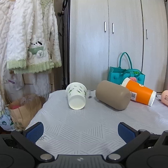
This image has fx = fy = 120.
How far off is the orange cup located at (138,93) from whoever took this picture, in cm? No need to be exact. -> ~39 centimetres.
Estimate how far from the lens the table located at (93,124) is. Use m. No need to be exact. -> ~0.29 metres.
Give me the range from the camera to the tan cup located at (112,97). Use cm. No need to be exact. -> ~35 centimetres.
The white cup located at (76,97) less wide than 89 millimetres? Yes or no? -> Yes.
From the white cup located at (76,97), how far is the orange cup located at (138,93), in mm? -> ~233 millimetres.
